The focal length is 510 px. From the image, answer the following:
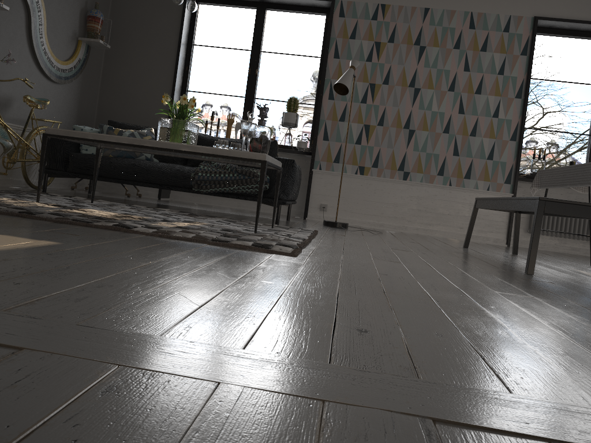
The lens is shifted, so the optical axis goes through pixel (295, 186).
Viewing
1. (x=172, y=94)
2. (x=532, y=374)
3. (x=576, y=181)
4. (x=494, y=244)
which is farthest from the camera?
(x=172, y=94)

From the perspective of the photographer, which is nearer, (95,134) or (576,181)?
(95,134)

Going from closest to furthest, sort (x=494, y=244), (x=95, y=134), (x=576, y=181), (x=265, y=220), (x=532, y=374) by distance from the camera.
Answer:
(x=532, y=374), (x=95, y=134), (x=576, y=181), (x=265, y=220), (x=494, y=244)

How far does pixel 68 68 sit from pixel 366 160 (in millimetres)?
3458

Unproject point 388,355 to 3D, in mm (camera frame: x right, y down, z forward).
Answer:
(185, 334, 1013)

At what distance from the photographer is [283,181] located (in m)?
4.39

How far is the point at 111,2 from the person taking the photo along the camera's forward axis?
6.34 metres

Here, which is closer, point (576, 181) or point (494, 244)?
point (576, 181)

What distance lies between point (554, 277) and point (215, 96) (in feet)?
120

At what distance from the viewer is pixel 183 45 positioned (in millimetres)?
6277

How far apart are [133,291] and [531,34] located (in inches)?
229

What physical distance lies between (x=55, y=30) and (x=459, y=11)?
4447mm

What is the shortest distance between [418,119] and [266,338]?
5225mm

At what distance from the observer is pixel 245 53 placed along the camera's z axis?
3779cm

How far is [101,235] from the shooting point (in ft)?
7.34

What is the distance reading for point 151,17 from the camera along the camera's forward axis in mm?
6284

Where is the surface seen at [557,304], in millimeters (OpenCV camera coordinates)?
(1008, 453, 1967)

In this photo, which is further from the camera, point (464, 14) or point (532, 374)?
point (464, 14)

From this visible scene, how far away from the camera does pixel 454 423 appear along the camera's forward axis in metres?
0.73

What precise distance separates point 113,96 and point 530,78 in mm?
4920

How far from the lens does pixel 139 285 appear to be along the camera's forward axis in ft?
4.42

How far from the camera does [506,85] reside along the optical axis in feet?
19.1

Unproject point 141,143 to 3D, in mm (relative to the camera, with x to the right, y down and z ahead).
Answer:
(-959, -266, 3184)
